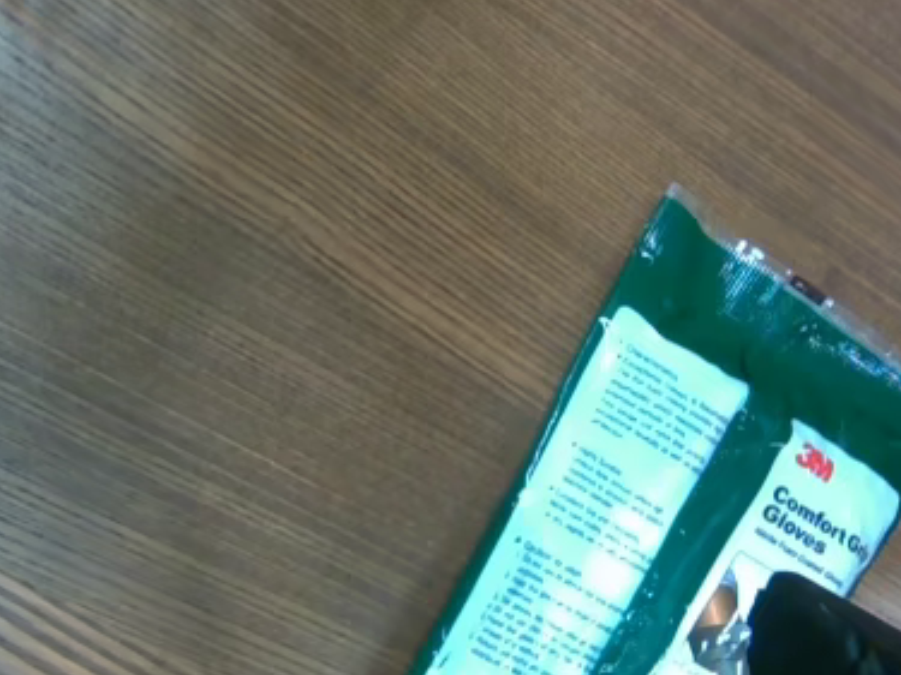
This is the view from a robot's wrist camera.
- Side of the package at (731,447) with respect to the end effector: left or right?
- right
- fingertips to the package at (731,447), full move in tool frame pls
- right: 12.2 cm; down: 6.7 cm; forward: 13.9 cm
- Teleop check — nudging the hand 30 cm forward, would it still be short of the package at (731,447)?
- no
